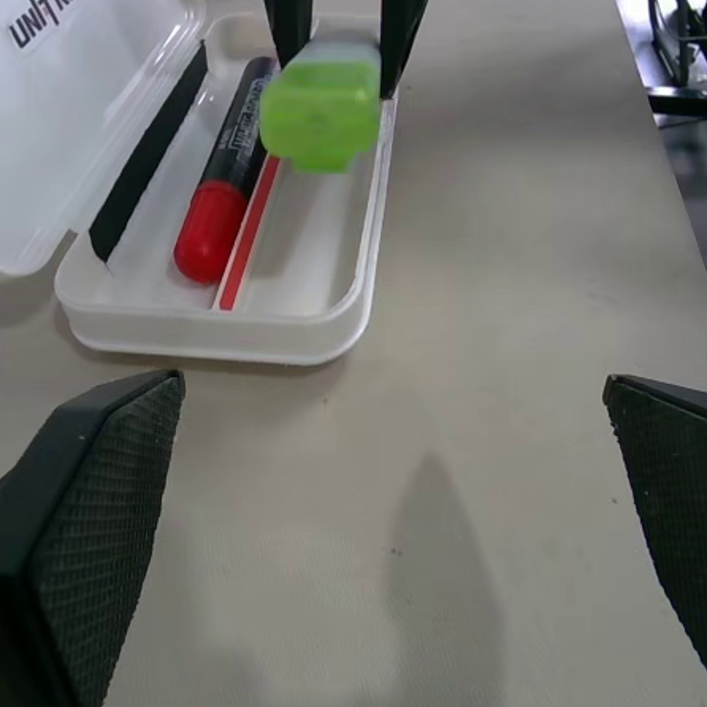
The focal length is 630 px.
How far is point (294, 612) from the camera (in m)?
0.125
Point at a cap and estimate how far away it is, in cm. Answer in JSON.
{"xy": [321, 108], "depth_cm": 14.3}
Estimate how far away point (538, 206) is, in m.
0.212
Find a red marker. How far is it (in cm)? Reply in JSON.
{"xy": [219, 162], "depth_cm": 18.7}
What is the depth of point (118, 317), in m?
0.154
